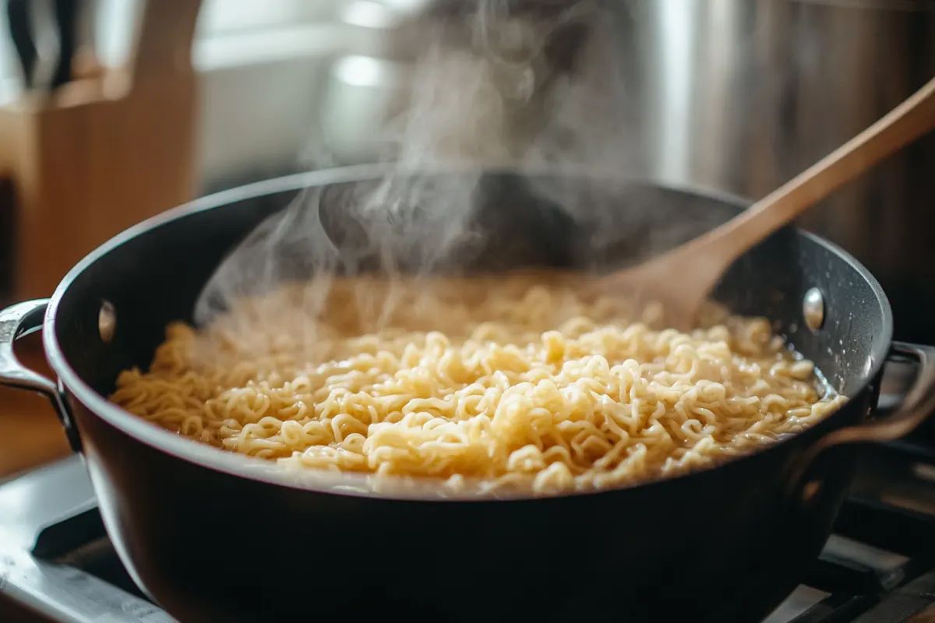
<question>The pot rim is how far from the camera?
(a) 275.6 cm
(b) 81.9 cm
(c) 44.7 cm
(d) 150.3 cm</question>
<answer>c</answer>
<question>What size is the pot rim along its longest edge?
(a) 60.2 cm
(b) 131.9 cm
(c) 288.9 cm
(d) 27.5 cm</question>
<answer>d</answer>
